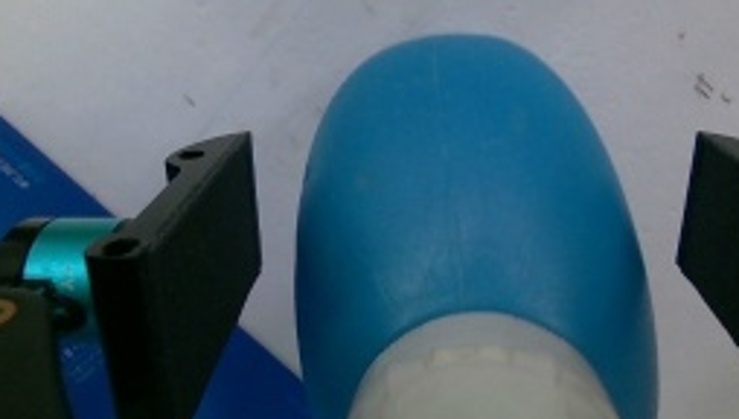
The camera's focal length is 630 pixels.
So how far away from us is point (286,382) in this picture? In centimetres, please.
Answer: 26.8cm
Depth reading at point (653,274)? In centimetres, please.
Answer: 24.7cm
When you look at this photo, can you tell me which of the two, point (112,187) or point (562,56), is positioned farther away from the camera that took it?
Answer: Point (112,187)
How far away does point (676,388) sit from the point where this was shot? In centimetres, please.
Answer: 25.7cm
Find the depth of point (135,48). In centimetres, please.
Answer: 25.4cm
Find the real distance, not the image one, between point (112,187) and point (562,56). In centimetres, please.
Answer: 18.9cm
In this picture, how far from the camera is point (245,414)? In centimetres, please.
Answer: 23.5cm
